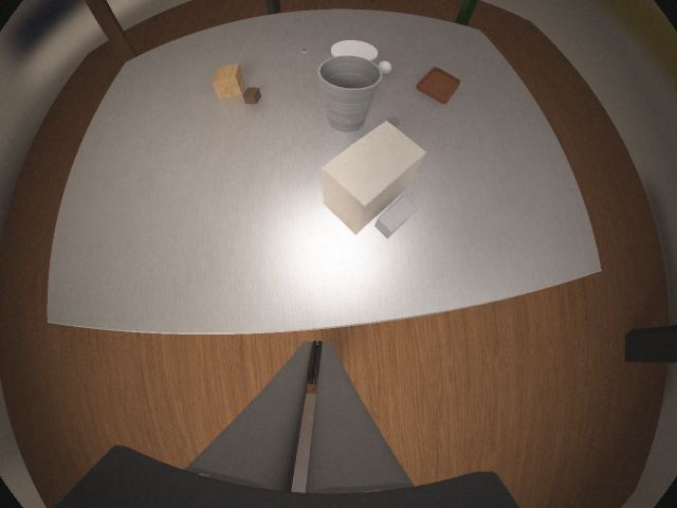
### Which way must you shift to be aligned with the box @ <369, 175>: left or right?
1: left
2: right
2

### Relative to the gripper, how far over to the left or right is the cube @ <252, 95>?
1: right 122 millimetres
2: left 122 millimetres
2

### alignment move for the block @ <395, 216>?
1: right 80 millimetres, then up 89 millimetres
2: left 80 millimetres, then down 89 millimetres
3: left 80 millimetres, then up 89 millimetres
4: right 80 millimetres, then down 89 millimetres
1

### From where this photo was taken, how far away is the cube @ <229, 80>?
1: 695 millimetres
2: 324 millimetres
2

